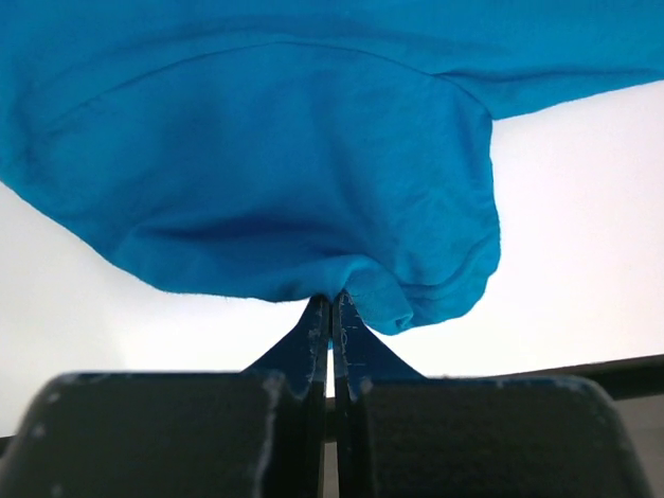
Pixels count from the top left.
Query: In terms of distance from the camera, does point (317, 470) exceed point (31, 238)?
A. Yes
B. No
Result: B.
Query: If I'm looking through this camera, how far away is point (63, 320)?
A. 89.1 centimeters
B. 9.3 centimeters
C. 42.0 centimeters
D. 19.8 centimeters
Result: D.
Query: Give the depth of point (476, 191) relative to the camera.
A. 17.8 centimeters
B. 38.3 centimeters
Result: A.
Query: How far does point (629, 258) sit from point (122, 184)?
A. 44.7 centimeters
B. 24.7 centimeters
Result: B.
Query: How far is point (413, 64) located from point (317, 470)?
A. 13.9 centimeters
B. 87.4 centimeters
C. 47.4 centimeters
D. 25.7 centimeters
Result: A.
Query: In the actual world, point (63, 320) is how far from point (31, 238)?
A. 15.0 centimeters
B. 4.4 centimeters
C. 2.4 centimeters
D. 8.1 centimeters
Result: B.
Query: point (629, 258) further from lens than point (122, 184)
A. Yes
B. No
Result: A.
Query: Where along the depth axis is point (413, 64), counting from the camera?
A. 4.4 centimeters
B. 28.3 centimeters
C. 15.3 centimeters
D. 8.2 centimeters
Result: C.
